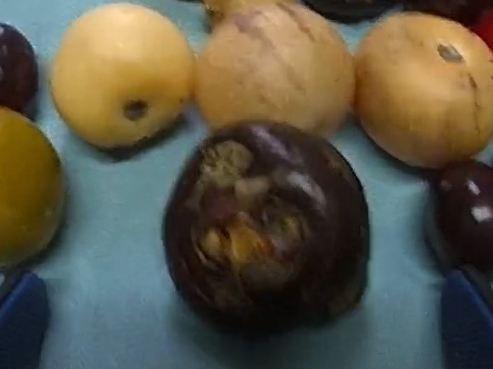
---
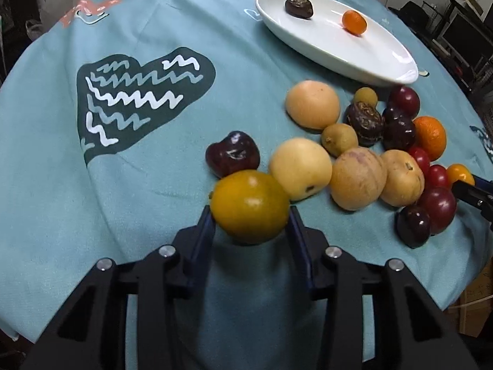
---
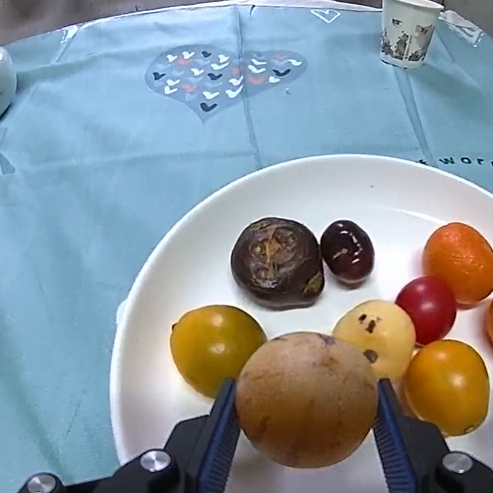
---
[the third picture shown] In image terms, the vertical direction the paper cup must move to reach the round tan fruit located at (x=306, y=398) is down.
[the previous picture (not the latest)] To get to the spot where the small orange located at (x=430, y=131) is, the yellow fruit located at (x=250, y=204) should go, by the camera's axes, 16.9 cm to the right, 4.5 cm up and 5.2 cm forward.
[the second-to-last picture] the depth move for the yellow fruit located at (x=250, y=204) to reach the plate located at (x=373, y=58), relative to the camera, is farther
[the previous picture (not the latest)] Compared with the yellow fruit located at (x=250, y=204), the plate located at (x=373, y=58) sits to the right in the photo.
